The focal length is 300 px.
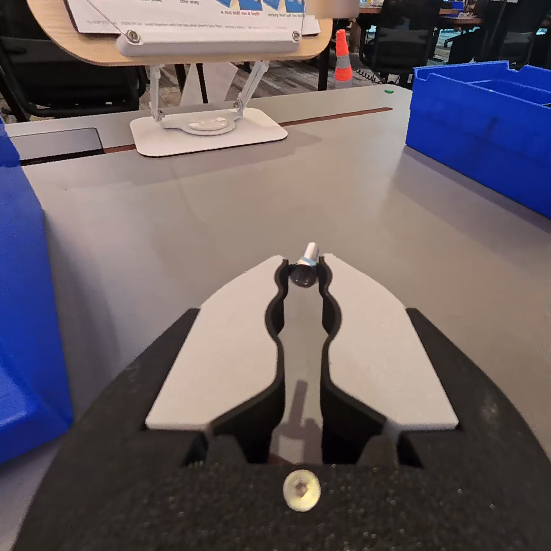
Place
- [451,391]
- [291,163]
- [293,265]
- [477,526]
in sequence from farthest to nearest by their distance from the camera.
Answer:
[291,163] > [293,265] > [451,391] > [477,526]

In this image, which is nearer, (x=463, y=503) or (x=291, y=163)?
(x=463, y=503)

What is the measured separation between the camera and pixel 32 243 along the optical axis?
0.232 meters

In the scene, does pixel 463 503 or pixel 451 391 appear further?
pixel 451 391

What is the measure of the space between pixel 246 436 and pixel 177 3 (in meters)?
0.439

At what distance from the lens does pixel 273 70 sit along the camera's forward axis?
421.6 centimetres

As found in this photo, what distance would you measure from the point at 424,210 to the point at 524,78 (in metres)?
0.347

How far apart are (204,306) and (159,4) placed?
15.44 inches

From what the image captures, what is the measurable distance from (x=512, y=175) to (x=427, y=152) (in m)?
0.132

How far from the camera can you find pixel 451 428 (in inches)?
2.29

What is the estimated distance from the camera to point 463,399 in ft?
0.206

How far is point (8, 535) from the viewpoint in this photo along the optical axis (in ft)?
0.480

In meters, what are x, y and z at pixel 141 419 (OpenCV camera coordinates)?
(-0.027, 0.030, 0.066)

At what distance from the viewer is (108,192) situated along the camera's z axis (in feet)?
1.213

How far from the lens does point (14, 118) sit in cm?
249.8

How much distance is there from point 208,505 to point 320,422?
13.9cm

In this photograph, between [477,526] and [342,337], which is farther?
[342,337]

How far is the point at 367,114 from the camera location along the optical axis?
22.87 inches

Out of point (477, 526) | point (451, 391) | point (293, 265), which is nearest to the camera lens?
point (477, 526)

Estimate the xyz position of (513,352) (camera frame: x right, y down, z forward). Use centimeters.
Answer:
(17.1, 5.6, 19.7)

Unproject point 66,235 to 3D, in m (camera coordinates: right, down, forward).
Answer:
(-0.194, -0.038, 0.311)

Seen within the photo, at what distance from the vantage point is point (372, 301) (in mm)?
95

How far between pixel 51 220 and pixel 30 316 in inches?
8.01
